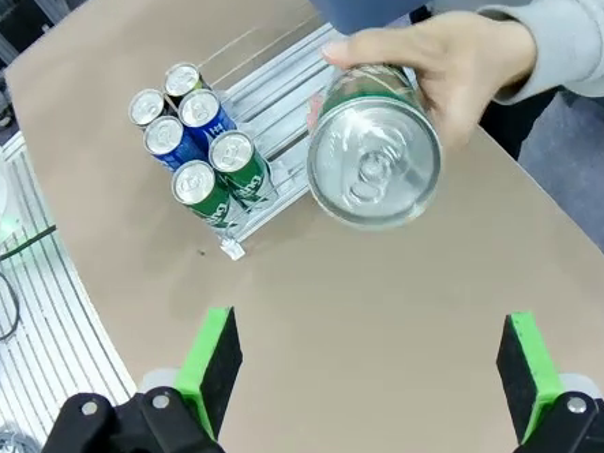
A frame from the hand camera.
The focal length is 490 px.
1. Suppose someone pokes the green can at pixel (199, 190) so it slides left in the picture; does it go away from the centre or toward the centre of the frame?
away from the centre
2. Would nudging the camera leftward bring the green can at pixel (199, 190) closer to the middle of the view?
yes
